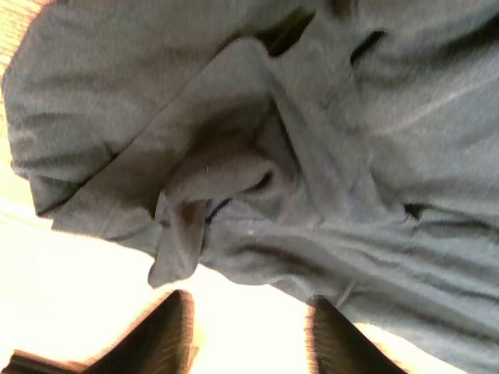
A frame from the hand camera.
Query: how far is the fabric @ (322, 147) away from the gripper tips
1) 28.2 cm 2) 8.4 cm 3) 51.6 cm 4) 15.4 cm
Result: 2
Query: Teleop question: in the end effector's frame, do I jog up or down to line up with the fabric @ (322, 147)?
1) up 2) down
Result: 1
